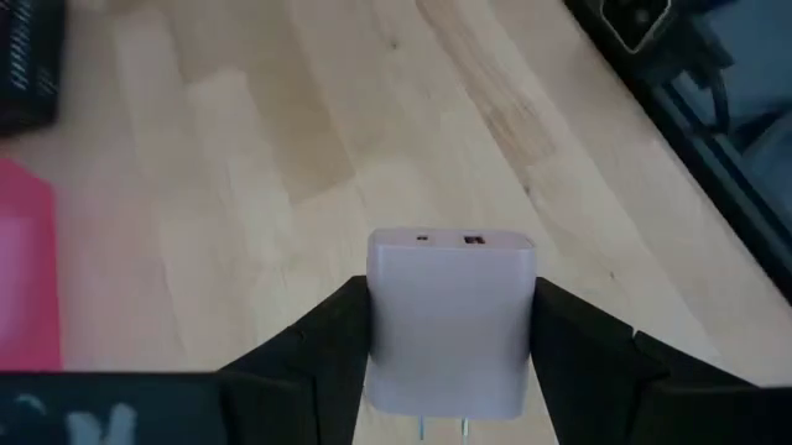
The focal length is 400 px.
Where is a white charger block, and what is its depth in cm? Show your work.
Position in the image: (452, 277)
Edge pixels: (448, 416), (452, 230)
Size in pixels = √((452 − 448)² + (416 − 230)²) = 186 px
True size ≈ 4.6 cm
Depth = focal length × true size ÷ size in pixels = 400 × 4.6 ÷ 186 = 9.9 cm
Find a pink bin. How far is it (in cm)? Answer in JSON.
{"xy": [29, 278], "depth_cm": 24.8}
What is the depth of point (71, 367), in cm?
25.1
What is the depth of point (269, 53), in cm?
30.7
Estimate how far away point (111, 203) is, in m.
0.284
